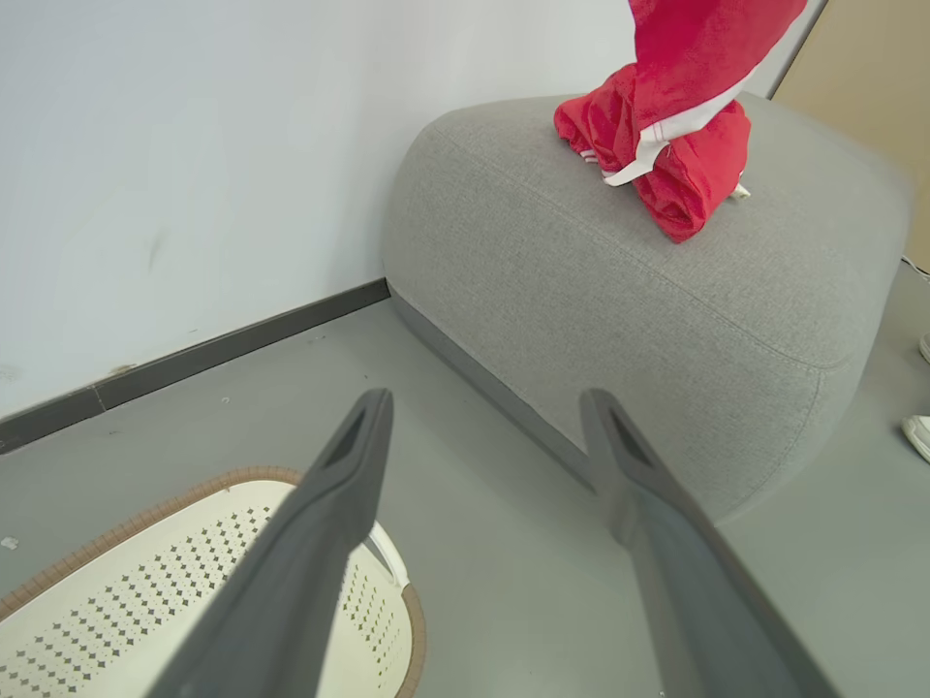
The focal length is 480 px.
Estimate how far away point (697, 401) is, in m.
0.427
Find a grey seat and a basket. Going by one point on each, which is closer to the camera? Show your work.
Grey seat: pixel (714, 326), depth ≈ 41.0 cm
Basket: pixel (81, 636), depth ≈ 34.0 cm
Depths: 34.0 < 41.0
Closer to the camera: basket
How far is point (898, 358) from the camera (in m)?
1.141
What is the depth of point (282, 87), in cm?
46.9
